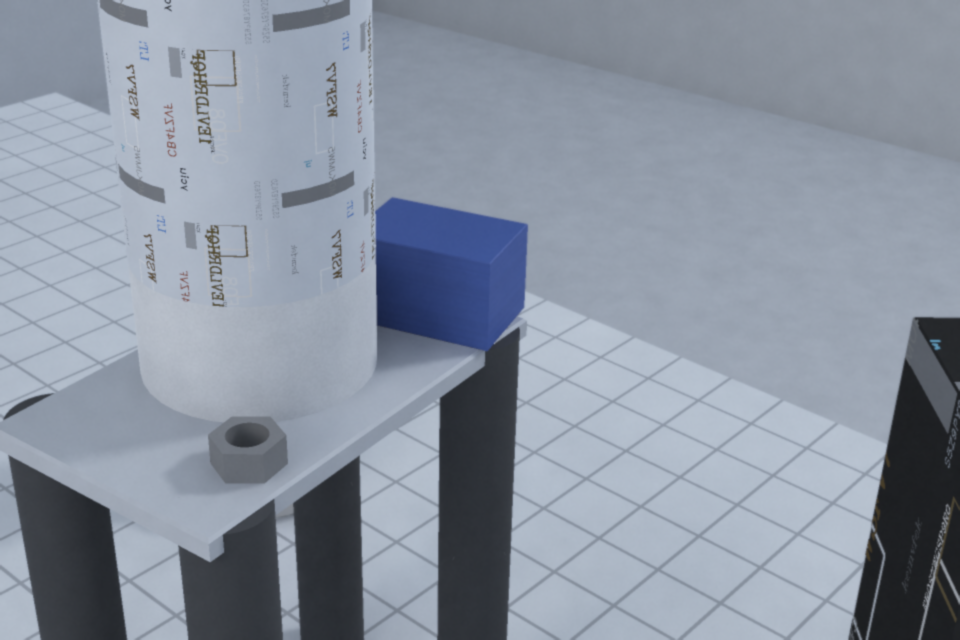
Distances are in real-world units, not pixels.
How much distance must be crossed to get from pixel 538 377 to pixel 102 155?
458mm

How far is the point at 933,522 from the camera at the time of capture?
47.0 cm

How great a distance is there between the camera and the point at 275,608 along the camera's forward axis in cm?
38.9

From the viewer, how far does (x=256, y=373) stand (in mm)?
402

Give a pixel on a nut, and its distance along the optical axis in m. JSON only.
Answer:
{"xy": [248, 449], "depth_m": 0.380}

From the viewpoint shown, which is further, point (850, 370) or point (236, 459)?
point (850, 370)

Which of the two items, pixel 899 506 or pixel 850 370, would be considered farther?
pixel 850 370

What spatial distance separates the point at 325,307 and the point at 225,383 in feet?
0.123

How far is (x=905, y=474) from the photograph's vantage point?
50.0 cm

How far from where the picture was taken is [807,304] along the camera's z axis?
250.3 cm

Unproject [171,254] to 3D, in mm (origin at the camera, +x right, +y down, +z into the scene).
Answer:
(-88, -19, 387)

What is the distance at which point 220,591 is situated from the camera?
37.4cm

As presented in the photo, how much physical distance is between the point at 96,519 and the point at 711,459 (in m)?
0.381

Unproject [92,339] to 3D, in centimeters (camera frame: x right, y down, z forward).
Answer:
(-23.1, 1.2, 81.3)

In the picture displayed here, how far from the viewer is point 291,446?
1.313 feet

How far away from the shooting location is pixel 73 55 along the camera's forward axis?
3271 mm

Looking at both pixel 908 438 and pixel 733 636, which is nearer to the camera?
pixel 908 438

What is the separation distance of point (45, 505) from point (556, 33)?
11.166 ft
